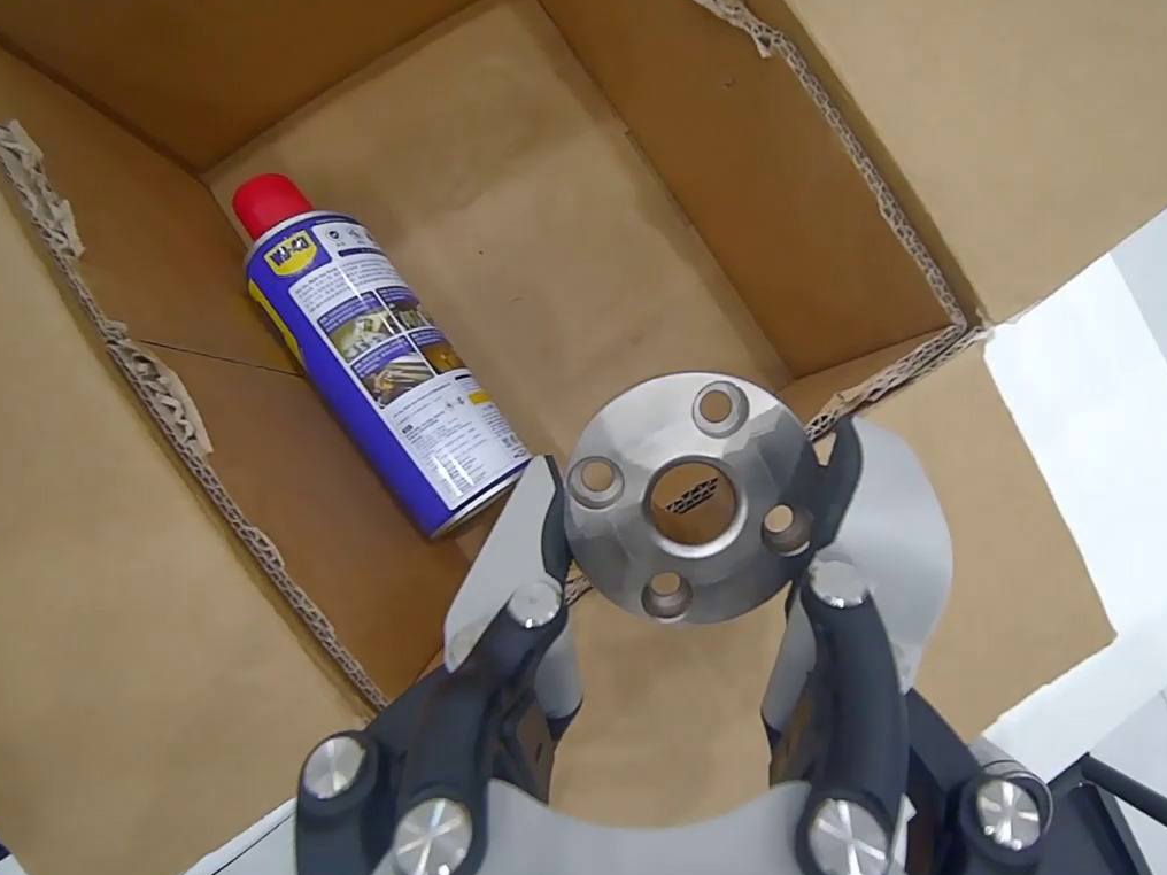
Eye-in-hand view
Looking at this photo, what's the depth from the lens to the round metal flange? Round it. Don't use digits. Four inches.
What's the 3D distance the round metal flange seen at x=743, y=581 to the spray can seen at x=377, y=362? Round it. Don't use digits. Eight inches.
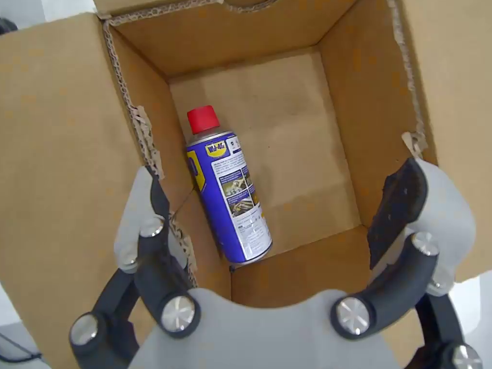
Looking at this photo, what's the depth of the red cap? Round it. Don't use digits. Eleven inches.
